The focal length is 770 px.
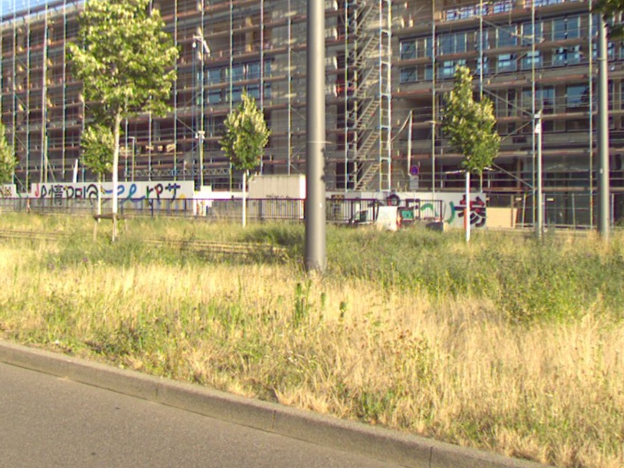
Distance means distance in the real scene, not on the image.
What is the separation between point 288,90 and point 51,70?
94.6ft

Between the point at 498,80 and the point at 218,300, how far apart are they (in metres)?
40.7

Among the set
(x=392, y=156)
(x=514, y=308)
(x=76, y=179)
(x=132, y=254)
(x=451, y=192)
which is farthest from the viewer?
(x=76, y=179)

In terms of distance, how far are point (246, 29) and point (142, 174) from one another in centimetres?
1668

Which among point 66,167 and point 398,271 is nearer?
point 398,271

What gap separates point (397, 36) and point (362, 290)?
140 ft

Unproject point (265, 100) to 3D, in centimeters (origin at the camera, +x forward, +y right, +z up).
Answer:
(5812, -358, 998)

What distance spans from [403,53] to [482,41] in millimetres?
7203

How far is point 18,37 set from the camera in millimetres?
75526

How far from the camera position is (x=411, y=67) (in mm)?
50401

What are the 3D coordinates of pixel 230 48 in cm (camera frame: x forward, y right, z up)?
(6555, -712, 1574)

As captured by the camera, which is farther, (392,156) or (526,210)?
(392,156)

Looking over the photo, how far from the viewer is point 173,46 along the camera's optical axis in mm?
15383

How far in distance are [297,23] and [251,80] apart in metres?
5.84

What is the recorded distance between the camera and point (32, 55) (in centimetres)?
7484

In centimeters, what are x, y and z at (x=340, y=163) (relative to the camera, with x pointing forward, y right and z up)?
(5289, 190, 473)

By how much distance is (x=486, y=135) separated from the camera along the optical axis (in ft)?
86.1

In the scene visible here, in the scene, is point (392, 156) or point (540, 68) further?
point (392, 156)

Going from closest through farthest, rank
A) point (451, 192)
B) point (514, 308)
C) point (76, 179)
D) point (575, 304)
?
point (575, 304) → point (514, 308) → point (451, 192) → point (76, 179)

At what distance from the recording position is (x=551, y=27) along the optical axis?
149 ft

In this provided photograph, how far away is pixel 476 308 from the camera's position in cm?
886

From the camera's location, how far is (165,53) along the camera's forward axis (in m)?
15.3

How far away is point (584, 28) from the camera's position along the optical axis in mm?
44375
